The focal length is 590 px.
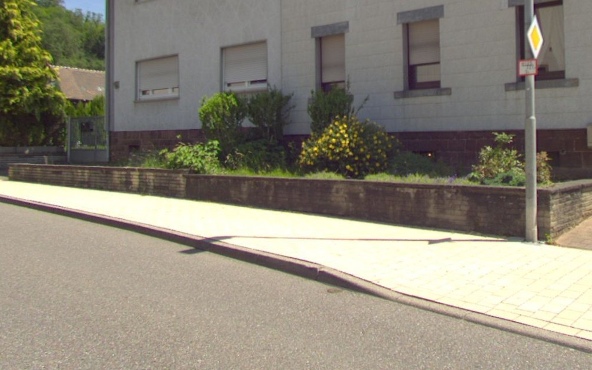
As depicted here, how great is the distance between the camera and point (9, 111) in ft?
66.8

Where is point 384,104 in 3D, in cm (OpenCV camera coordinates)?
(194, -169, 1256)

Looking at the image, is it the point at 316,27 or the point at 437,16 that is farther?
the point at 316,27

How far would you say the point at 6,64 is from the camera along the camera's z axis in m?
20.7

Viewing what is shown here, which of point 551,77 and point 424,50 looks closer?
point 551,77

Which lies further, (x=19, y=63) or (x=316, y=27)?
(x=19, y=63)

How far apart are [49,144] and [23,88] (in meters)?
2.48

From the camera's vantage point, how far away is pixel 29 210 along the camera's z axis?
38.5ft

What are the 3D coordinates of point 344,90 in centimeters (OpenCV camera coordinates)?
(102, -192, 1216)

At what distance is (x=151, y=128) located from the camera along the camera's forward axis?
60.2 ft

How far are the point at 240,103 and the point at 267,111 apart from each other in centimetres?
86

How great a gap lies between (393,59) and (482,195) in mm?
5269

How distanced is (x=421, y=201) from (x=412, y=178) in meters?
0.85

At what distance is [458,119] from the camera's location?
11411mm

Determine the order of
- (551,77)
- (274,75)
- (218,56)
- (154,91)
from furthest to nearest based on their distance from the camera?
(154,91) → (218,56) → (274,75) → (551,77)

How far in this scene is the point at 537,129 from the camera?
10.3 metres

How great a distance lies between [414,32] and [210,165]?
16.8 ft

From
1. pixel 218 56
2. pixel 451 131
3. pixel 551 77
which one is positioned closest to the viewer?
pixel 551 77

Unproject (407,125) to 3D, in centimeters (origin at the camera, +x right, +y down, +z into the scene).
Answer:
(237, -122, 1221)

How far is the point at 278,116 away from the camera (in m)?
13.9

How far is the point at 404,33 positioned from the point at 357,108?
1.93m

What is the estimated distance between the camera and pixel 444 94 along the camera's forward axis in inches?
456

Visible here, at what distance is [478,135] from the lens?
11.1 metres
